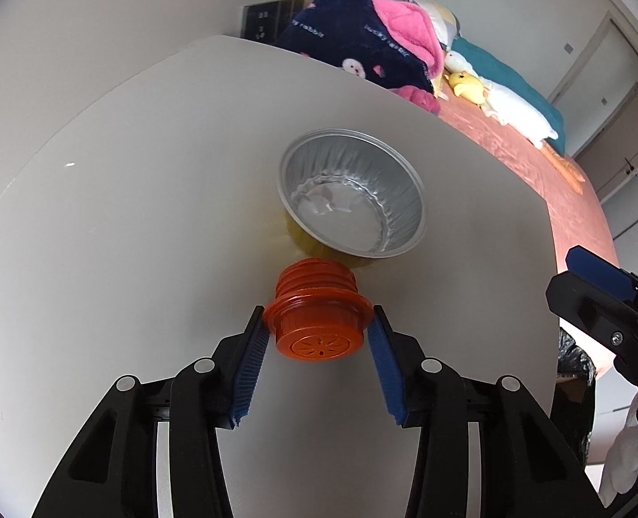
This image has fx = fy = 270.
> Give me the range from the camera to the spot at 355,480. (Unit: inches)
4.0
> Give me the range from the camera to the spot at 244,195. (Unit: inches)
6.1
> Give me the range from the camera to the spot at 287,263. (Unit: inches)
5.7
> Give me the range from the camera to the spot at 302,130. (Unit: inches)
7.6
